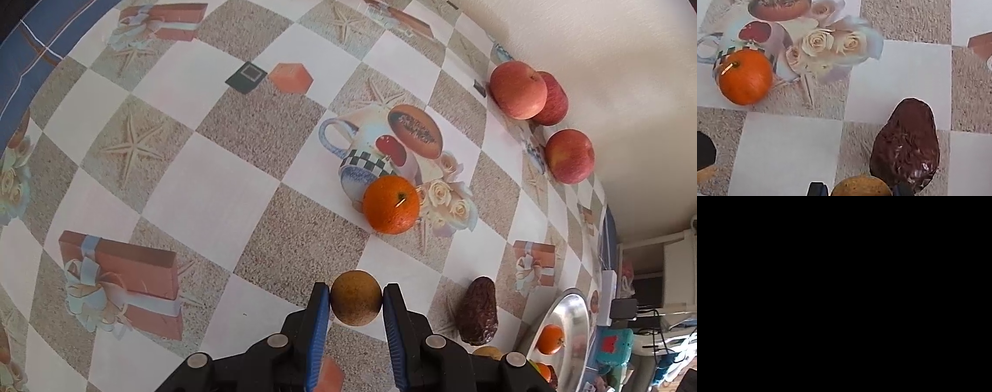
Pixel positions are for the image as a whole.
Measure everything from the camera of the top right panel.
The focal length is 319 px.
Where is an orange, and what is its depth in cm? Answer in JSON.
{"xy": [746, 82], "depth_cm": 18.5}
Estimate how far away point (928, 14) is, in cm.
21.8
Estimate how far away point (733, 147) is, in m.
0.20
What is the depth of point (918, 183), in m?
0.15
